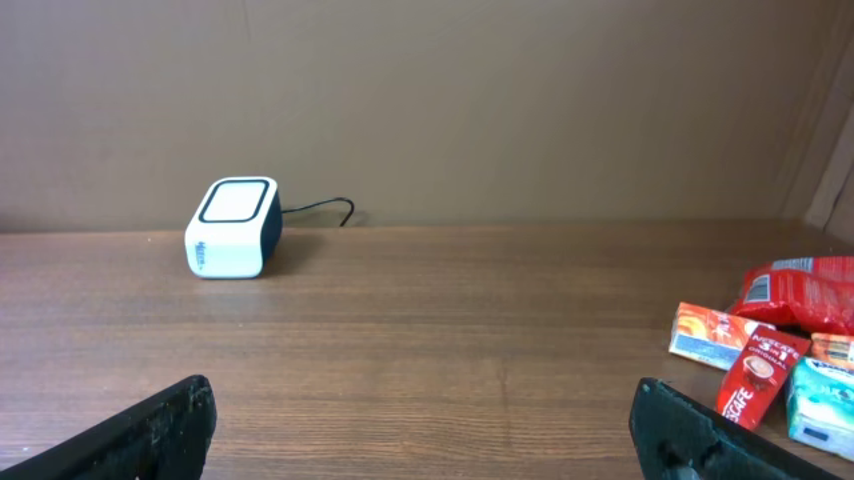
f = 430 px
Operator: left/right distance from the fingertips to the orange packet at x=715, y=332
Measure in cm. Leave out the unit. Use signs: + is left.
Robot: -24.4
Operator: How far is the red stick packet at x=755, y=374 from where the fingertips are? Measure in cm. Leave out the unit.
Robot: 33.6
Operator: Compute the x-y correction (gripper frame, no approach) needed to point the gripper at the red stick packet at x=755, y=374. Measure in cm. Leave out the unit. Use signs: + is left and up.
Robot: -24.4, -15.0
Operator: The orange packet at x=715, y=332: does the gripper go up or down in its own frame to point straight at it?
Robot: down
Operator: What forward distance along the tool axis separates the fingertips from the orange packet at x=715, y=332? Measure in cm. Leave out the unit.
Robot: 22.5
